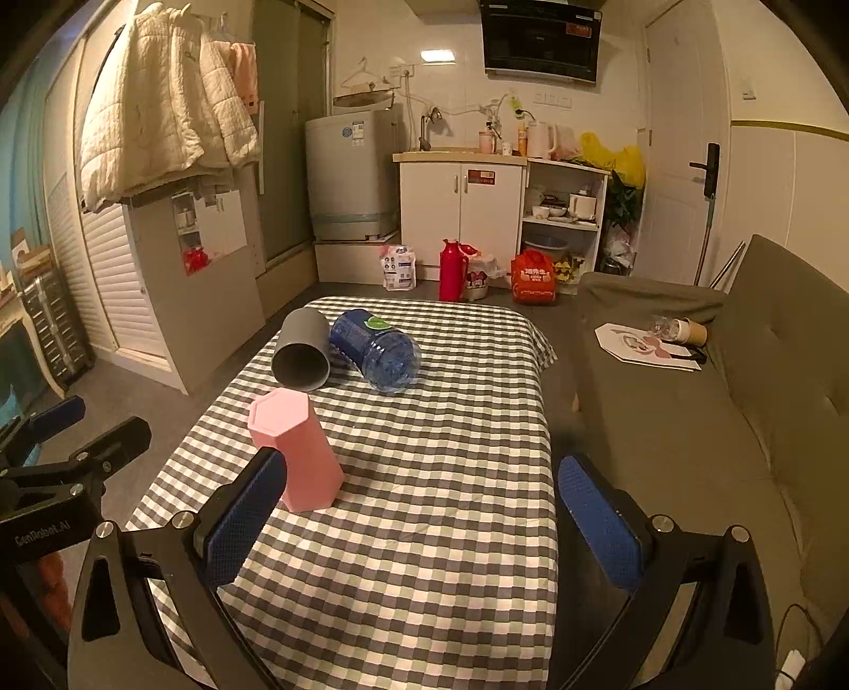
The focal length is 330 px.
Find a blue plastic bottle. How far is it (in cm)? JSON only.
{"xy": [384, 353], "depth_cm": 35.5}
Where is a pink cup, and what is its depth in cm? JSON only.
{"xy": [284, 422], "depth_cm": 21.2}
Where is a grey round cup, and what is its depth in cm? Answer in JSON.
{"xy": [299, 355], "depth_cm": 42.1}
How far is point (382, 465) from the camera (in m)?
0.296
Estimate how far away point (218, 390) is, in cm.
114.7
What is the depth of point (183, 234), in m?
0.954
